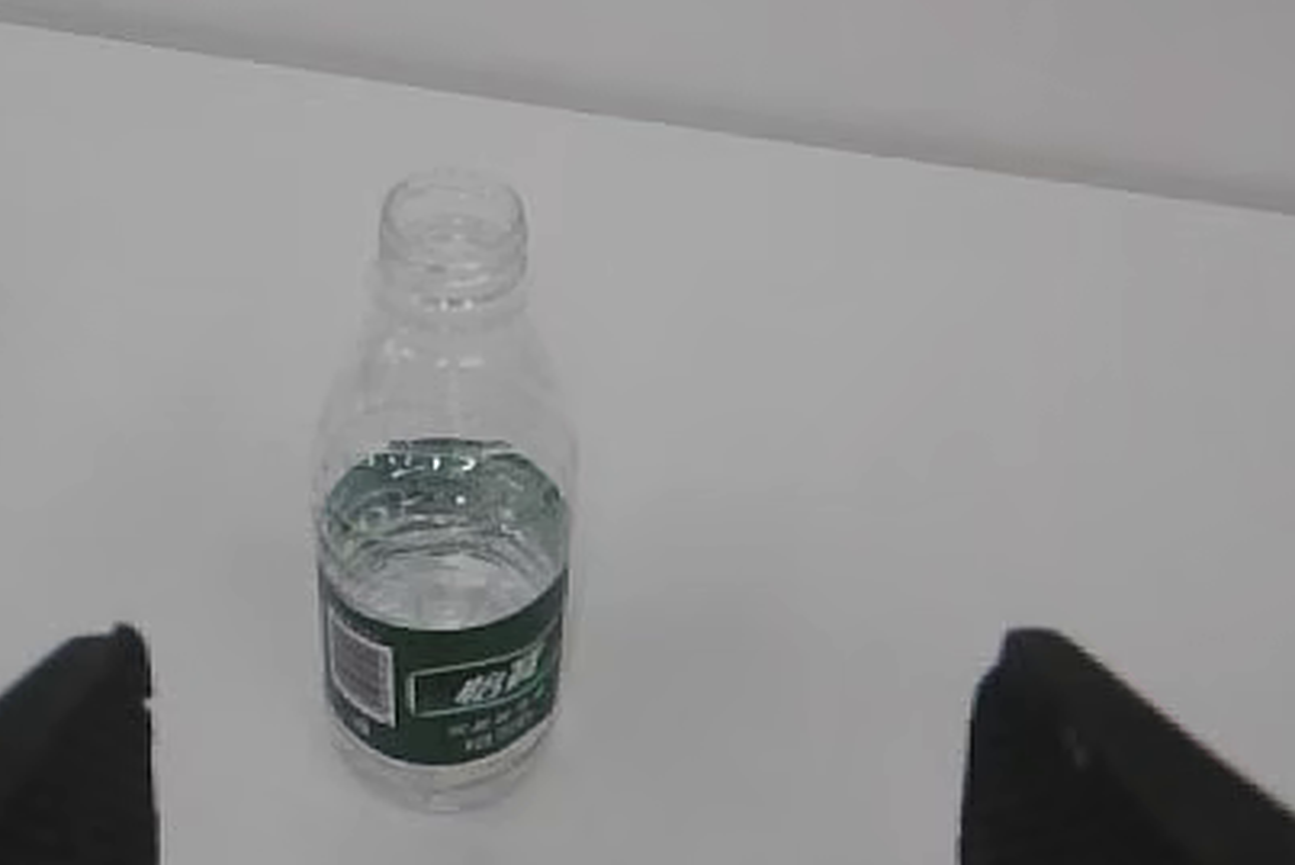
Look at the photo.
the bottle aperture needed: 57 millimeters.
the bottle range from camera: 333 millimeters.
